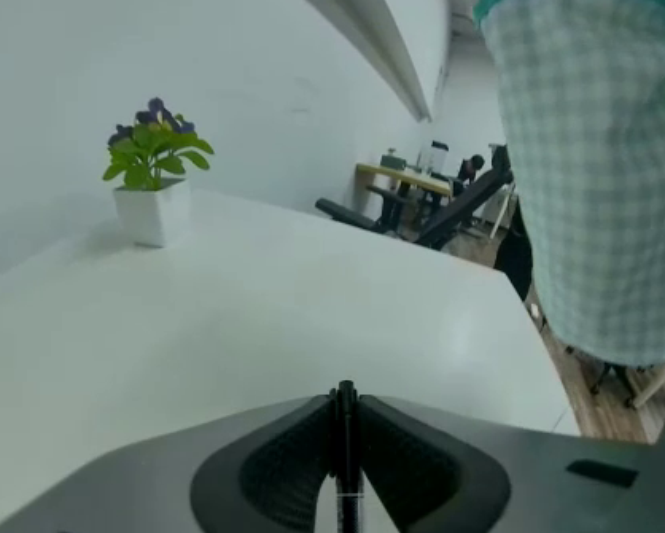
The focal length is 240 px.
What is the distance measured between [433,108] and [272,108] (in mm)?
3668

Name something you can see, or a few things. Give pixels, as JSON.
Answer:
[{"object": "black pen", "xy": [346, 503]}, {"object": "pouch", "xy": [616, 158]}]

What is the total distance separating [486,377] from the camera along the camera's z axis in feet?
0.563

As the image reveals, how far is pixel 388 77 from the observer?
1.450 m

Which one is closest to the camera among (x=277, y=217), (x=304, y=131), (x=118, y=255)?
(x=118, y=255)

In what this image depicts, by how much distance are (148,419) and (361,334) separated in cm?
16.3

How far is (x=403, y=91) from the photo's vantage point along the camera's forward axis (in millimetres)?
1880

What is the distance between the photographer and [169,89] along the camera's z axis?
37.0 cm

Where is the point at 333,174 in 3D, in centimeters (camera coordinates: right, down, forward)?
(0.2, -48.4, 122.2)

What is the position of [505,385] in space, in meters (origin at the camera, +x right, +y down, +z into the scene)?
(0.149, 0.102, 0.166)

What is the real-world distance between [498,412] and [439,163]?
2554 mm

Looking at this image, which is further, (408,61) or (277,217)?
(408,61)

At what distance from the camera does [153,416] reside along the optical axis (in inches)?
4.25

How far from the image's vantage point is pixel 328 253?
0.304m

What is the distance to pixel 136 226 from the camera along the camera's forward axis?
0.234 metres

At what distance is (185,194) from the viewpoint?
262 millimetres

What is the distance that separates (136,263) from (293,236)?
19.5 centimetres

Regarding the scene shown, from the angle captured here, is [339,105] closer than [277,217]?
No
